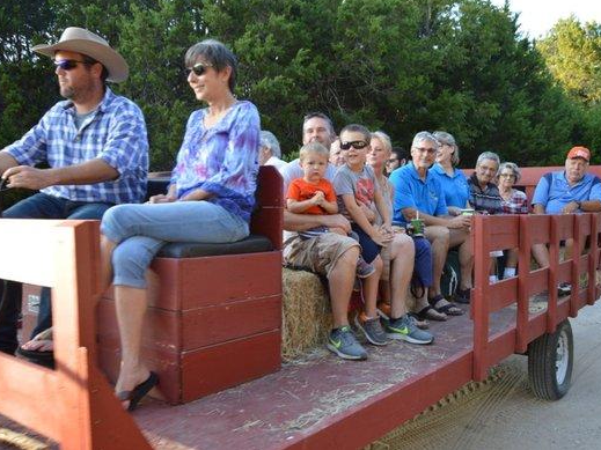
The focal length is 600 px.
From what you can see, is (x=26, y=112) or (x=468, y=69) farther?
(x=468, y=69)

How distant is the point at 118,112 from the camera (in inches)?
113

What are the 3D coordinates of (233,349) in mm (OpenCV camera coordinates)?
(-282, 525, 2522)

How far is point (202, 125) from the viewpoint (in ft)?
9.36

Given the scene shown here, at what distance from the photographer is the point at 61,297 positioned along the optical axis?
60.8 inches

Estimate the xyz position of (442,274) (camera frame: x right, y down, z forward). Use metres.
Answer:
(1.14, 0.40, 4.78)

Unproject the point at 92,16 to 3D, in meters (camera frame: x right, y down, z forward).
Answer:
(-3.75, -3.76, 10.86)

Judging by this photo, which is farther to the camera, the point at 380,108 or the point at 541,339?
the point at 380,108

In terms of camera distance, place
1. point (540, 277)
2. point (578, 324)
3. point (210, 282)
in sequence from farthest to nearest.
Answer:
point (578, 324), point (540, 277), point (210, 282)

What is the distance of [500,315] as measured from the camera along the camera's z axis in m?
4.16

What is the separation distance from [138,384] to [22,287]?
3.50 feet

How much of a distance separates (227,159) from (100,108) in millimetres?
760

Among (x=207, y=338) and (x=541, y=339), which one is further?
(x=541, y=339)

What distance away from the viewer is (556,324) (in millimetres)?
4085

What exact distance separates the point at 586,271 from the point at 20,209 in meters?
4.23

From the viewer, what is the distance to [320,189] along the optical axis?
3.57 m

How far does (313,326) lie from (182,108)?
25.1ft

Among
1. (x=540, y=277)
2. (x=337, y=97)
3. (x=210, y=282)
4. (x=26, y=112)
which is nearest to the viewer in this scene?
(x=210, y=282)

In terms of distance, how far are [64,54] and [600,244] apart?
15.8 feet

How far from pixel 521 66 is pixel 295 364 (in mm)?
15343

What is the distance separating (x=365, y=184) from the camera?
13.4 feet

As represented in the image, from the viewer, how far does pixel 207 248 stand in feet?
8.00

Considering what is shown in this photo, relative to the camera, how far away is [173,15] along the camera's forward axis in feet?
36.1
